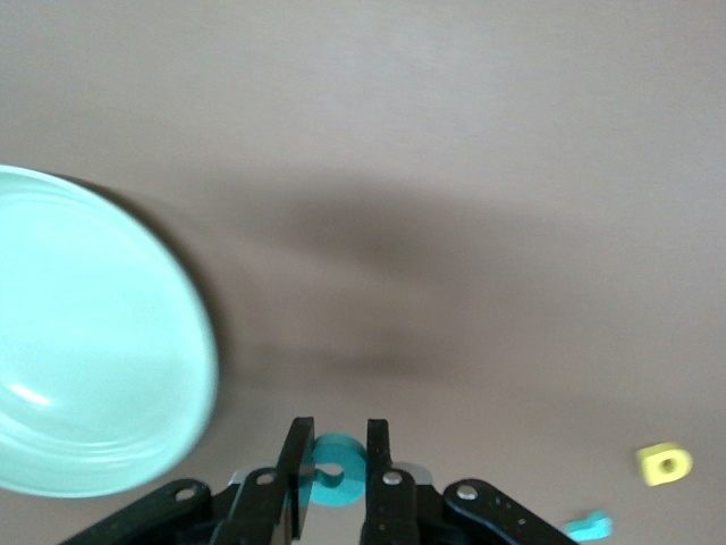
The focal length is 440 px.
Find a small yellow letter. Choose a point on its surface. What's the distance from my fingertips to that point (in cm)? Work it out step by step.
Where the fingertips would meet: pixel (338, 443), depth ≈ 16.4 cm
Small yellow letter: pixel (666, 462), depth ≈ 27.7 cm
Forward = object depth - fingertip depth = 27.7 - 16.4 = 11.3 cm
Right of the fingertips ≈ 20.1 cm
Down from the fingertips ≈ 5.6 cm
Straight-line distance = √(forward² + right² + down²) = √(11.3² + 20.1² + 5.6²) = 23.7 cm
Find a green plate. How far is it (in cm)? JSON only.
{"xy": [109, 354], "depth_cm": 26.0}
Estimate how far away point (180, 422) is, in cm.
25.7
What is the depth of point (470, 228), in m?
0.237
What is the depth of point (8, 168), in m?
0.209
